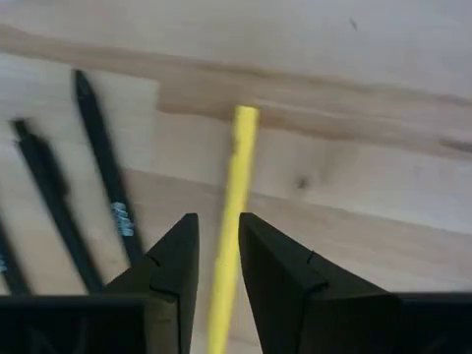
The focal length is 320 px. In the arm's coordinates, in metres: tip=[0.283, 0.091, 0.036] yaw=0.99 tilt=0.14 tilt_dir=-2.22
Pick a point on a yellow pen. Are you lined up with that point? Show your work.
Yellow pen: pixel (228, 226)
Going straight down, the gripper lands at: (232, 188)
Error right in the image ≈ 0.000 m
Error up in the image ≈ -0.019 m
Image right, in the arm's axes = (cos(yaw), sin(yaw)) = (cos(0.99), sin(0.99)) = (0.549, 0.836)
Image up, in the arm's axes = (-sin(yaw), cos(yaw)) = (-0.836, 0.549)
Move = error right × image right + error up × image up = 0.000 × (0.549, 0.836) + (-0.019) × (-0.836, 0.549) = (0.016, -0.010) m
Goal = tip + move = (0.283, 0.091) + (0.016, -0.010) = (0.299, 0.081) m
Distance to move = √(0.016² + (-0.010)²) = 0.019 m
Lined up (within 0.02 m)? 0.019 < 0.02, so yes
